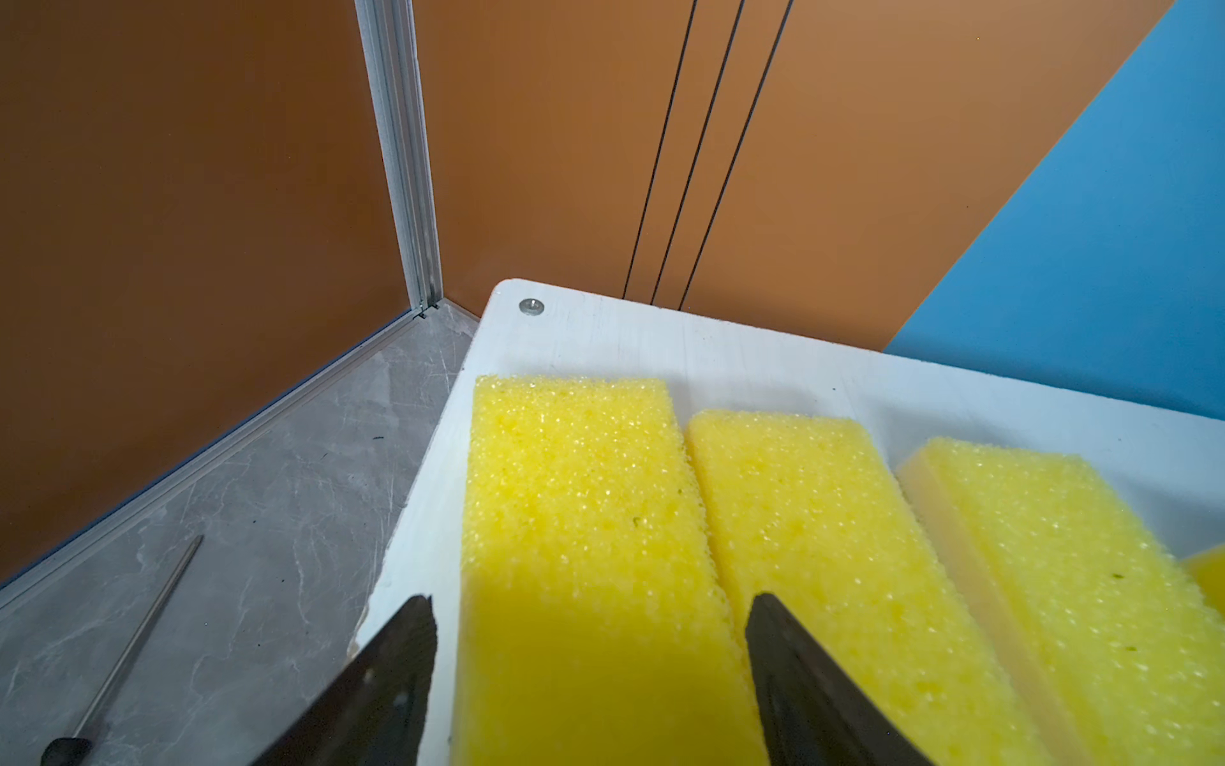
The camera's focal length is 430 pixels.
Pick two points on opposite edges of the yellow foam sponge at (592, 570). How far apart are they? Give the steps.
True span ≈ 6.5 cm
Edges: (461, 570), (714, 570)
Apparent span = 714 - 461 = 253 px
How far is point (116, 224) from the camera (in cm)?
36.9
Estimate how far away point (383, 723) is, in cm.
7.5
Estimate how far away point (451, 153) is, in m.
0.563
